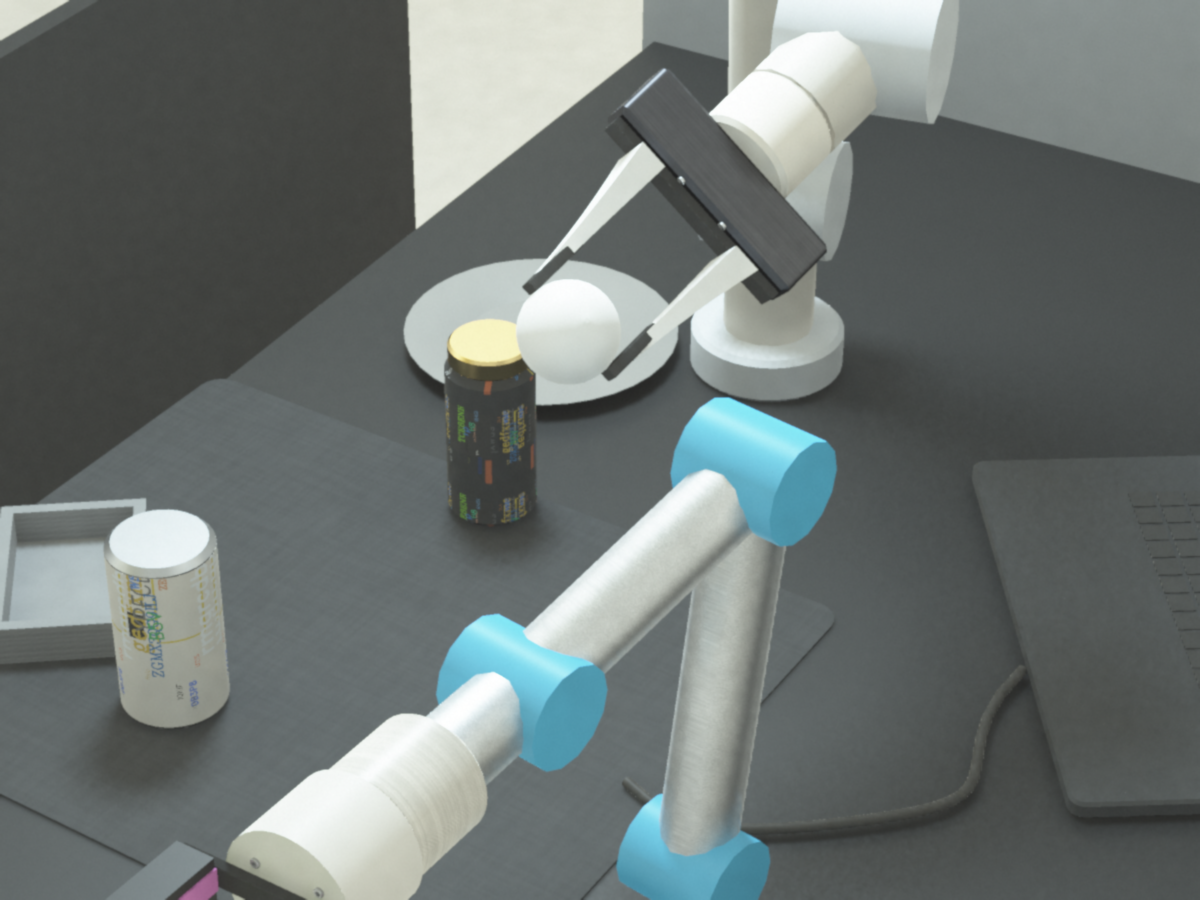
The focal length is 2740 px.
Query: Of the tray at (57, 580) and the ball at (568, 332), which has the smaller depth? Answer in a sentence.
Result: That would be the ball.
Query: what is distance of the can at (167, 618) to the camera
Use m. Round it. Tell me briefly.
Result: 1.6 m from the camera.
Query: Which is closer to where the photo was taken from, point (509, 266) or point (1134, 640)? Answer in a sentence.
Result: Point (1134, 640) sits closer.
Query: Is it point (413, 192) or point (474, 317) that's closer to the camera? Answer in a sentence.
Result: I'd say point (474, 317).
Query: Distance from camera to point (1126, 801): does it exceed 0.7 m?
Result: Yes.
